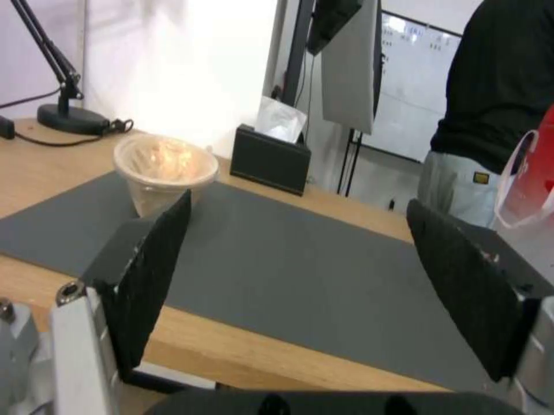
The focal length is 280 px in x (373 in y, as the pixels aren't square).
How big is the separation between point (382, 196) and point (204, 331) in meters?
2.957

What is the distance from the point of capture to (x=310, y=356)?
0.901 feet

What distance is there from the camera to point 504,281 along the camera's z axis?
78 mm

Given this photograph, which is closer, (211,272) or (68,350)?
(68,350)

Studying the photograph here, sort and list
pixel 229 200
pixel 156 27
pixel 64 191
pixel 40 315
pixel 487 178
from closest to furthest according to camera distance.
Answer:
pixel 40 315 → pixel 64 191 → pixel 229 200 → pixel 156 27 → pixel 487 178

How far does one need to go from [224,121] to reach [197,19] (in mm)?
224

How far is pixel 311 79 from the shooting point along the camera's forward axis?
2.809 metres

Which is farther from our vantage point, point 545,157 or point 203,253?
point 545,157

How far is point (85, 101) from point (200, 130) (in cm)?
35.2

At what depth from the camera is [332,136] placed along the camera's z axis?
2.927m

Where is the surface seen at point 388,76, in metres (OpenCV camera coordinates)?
(1.027, -0.899, 2.507)

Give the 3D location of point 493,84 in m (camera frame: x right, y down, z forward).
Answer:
(0.792, -0.338, 0.995)

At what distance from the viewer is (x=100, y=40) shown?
0.799 metres

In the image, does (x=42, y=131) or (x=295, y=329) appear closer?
(x=295, y=329)

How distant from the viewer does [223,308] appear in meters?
0.298

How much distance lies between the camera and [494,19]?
3.316 feet

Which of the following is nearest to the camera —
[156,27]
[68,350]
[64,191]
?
[68,350]

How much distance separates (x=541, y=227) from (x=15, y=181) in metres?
0.791

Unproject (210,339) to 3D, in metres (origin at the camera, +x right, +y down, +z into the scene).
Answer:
(-0.060, 0.093, 0.261)

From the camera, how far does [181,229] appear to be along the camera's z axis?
0.120 metres

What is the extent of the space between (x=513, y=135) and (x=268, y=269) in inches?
41.55

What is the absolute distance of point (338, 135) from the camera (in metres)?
2.920

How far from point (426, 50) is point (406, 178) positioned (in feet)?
3.055
